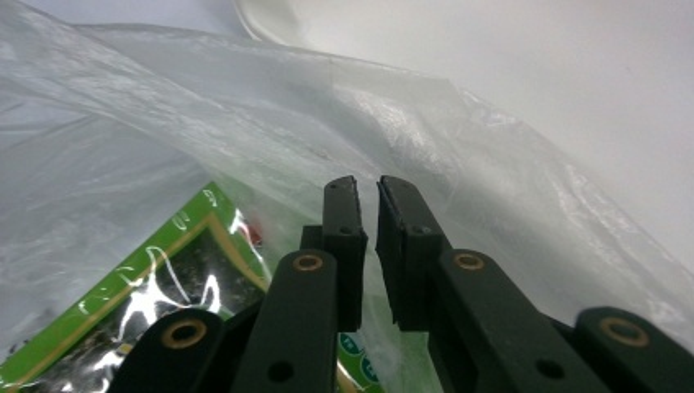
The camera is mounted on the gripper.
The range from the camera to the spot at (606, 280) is 11 centimetres.
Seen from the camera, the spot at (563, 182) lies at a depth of 13 centimetres.
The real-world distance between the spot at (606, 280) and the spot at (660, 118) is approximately 8 centimetres.
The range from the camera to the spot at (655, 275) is 10 centimetres.
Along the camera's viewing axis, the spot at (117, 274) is 13 centimetres out.
